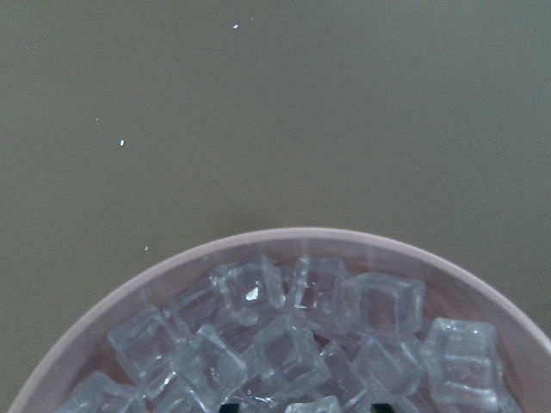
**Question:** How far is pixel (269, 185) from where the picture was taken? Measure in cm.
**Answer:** 22.6 centimetres

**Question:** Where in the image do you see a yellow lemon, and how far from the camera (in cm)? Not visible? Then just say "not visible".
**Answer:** not visible

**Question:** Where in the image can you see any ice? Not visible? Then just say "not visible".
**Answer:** (284, 343)

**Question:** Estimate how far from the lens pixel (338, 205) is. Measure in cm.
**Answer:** 22.6 centimetres

